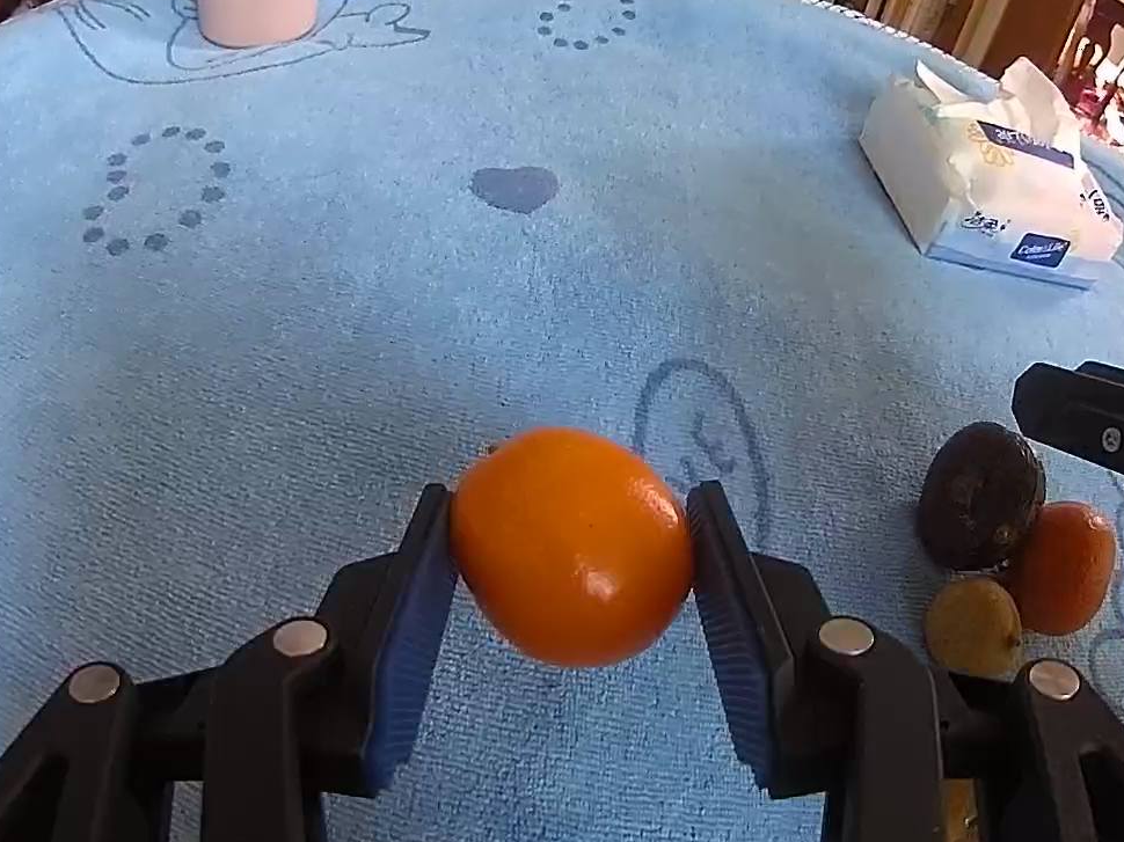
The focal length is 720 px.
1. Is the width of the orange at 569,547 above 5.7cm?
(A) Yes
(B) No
(B)
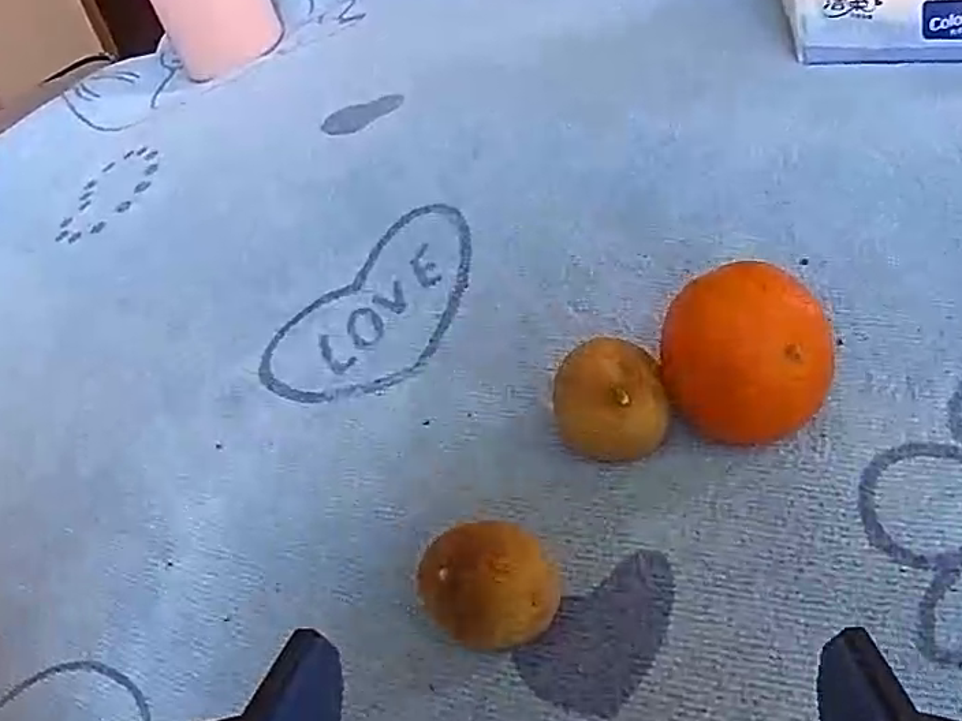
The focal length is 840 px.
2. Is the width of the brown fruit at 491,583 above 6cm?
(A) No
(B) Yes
(A)
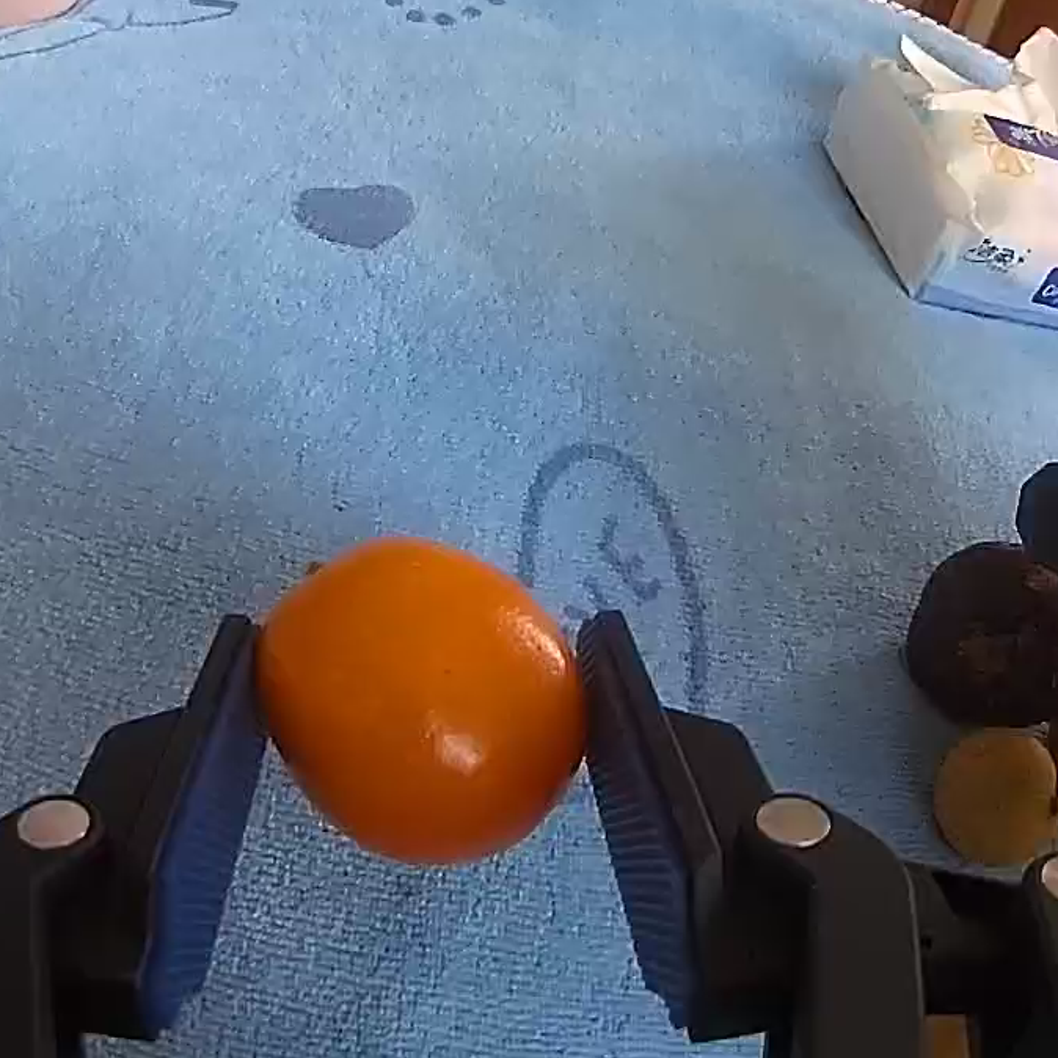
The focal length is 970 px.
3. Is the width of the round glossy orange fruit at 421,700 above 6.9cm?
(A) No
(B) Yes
(A)
